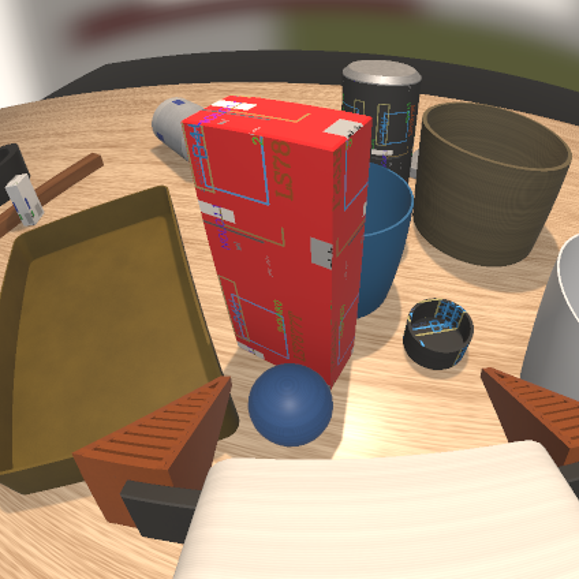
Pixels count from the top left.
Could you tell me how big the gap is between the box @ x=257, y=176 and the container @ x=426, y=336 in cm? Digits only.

3

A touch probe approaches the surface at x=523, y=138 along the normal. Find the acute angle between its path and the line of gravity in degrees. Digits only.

88

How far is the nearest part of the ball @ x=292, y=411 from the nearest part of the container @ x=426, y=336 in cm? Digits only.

6

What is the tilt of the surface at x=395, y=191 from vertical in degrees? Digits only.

1

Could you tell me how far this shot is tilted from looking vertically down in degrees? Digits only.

43

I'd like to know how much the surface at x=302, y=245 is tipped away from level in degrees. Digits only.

90

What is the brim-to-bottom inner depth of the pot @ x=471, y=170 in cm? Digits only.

8

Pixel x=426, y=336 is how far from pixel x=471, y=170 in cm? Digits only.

11

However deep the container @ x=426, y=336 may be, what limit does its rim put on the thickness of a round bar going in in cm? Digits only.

4

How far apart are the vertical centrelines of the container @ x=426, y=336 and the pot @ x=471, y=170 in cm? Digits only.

14

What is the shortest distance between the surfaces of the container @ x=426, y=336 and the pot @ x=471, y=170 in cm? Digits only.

6

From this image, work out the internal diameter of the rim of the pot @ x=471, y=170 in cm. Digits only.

12

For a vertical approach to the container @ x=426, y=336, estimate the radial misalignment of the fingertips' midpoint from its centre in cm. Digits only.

9

